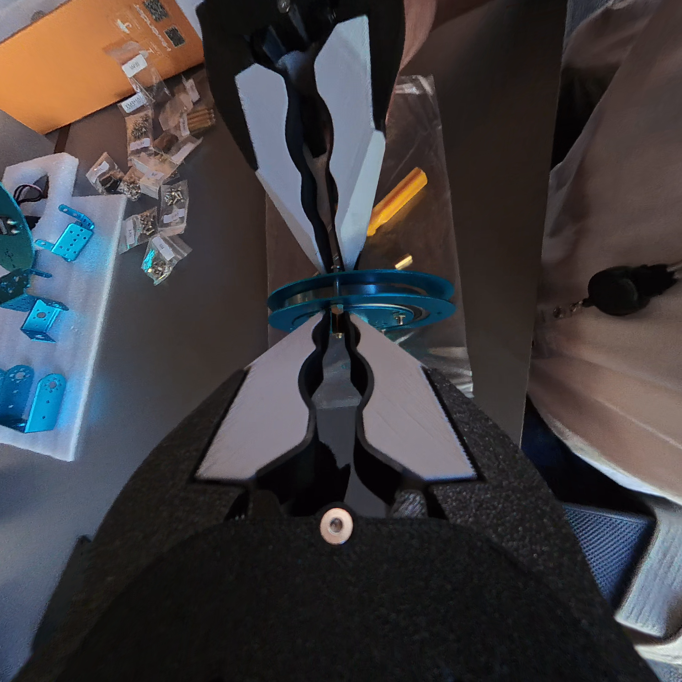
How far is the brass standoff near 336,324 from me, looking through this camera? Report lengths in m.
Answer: 0.140 m.
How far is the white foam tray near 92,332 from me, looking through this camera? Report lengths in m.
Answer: 0.330 m.
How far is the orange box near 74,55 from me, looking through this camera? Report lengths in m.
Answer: 0.316 m.
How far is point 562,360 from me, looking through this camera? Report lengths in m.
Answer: 0.248 m.
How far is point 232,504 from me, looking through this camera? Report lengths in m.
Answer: 0.058 m.
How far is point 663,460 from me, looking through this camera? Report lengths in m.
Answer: 0.186 m.
